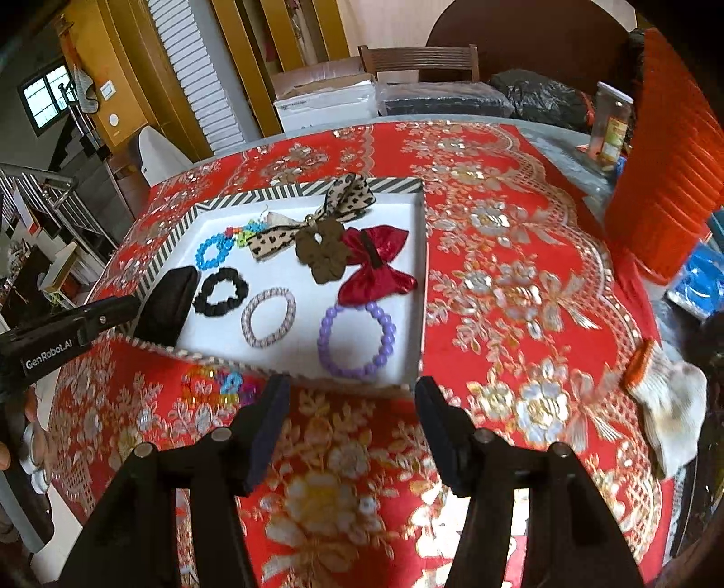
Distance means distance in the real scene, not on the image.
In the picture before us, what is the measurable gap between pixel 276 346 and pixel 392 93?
26.36 inches

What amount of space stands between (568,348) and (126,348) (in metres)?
0.485

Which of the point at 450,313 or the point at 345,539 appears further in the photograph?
the point at 450,313

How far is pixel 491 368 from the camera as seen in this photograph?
18.6cm

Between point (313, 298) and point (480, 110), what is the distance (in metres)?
0.619

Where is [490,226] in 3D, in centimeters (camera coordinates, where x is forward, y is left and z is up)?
(26.4, -15.4, 9.0)

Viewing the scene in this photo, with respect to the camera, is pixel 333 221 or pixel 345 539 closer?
pixel 345 539

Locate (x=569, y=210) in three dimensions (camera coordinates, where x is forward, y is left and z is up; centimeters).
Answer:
(25.6, -28.2, 12.8)

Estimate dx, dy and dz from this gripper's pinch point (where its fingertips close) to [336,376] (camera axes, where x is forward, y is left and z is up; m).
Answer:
(0.074, 0.011, -0.014)

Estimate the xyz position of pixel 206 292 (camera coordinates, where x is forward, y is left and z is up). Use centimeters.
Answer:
(27.7, 15.7, 1.9)

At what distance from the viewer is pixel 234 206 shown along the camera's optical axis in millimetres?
349

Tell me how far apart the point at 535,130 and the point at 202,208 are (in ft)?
2.215

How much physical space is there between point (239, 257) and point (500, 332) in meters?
0.286

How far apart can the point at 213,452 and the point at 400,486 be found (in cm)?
13.7

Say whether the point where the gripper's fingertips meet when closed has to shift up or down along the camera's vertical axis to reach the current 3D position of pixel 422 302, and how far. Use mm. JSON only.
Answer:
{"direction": "up", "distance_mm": 42}

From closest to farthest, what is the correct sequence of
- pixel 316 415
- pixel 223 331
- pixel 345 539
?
pixel 345 539 < pixel 316 415 < pixel 223 331

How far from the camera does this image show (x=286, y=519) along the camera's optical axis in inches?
5.96

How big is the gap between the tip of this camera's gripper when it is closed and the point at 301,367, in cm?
9.5

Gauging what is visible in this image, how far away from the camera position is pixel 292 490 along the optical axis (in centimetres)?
16.4

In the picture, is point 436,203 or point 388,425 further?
point 436,203

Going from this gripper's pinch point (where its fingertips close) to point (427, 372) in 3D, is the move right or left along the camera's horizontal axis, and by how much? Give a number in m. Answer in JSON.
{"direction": "right", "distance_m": 0.056}

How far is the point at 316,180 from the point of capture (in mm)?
377

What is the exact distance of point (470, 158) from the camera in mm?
349

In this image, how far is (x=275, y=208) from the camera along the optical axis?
341mm

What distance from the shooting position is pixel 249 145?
22.26 inches

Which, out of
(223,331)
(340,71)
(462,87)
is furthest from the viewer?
(340,71)

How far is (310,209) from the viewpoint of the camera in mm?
328
